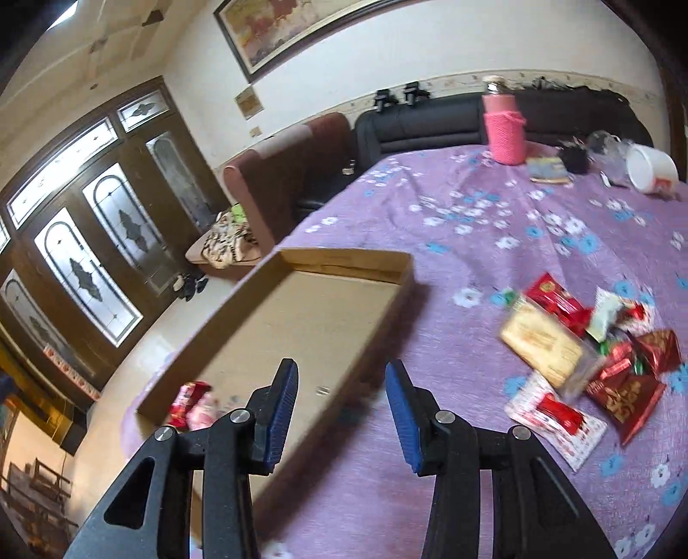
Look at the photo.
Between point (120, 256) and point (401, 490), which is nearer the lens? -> point (401, 490)
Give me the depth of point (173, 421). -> 0.22 metres
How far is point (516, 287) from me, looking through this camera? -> 0.21 metres
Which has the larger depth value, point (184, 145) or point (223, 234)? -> point (184, 145)
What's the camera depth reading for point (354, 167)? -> 1.53 metres
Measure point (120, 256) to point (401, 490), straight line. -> 3.19 metres
